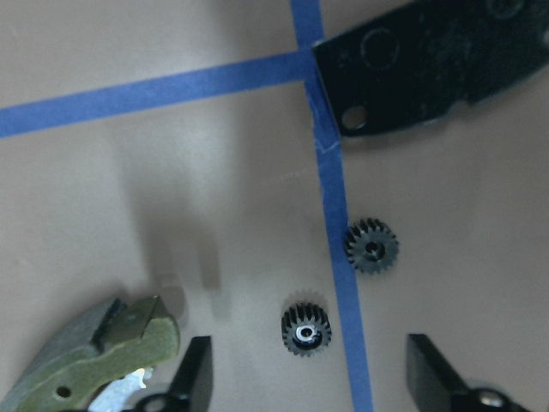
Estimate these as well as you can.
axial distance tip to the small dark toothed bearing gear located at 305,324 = 1.4 centimetres
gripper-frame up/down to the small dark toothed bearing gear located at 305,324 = up by 0.5 centimetres
